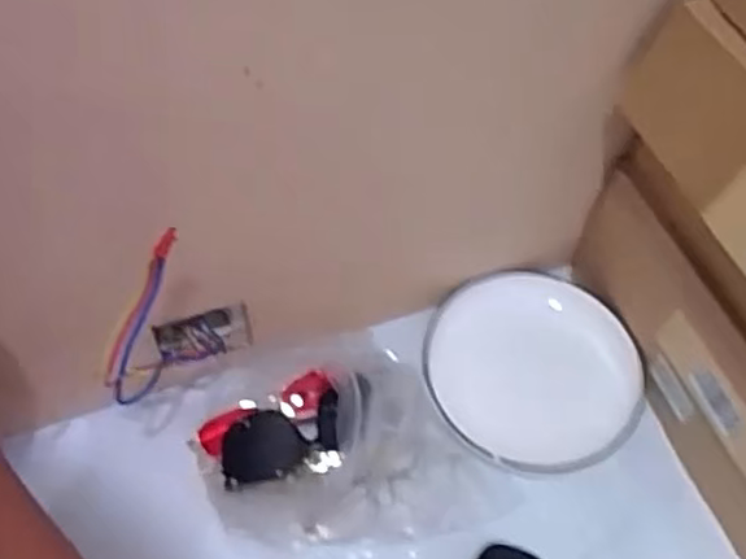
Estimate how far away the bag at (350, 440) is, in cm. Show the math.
Opposite edges: (202, 481), (511, 482)
True size ≈ 23.7 cm
Apparent size = sqrt((511 - 202)^2 + (482 - 481)^2) = 309 px
Focal length ≈ 840 px
Distance = focal length * true size / apparent size = 840 * 23.7 / 309 = 64.4 cm
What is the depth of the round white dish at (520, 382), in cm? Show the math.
Opposite edges: (423, 371), (645, 371)
True size ≈ 18.3 cm
Apparent size = 645 - 423 = 222 px
Distance = focal length * true size / apparent size = 840 * 18.3 / 222 = 69.2 cm
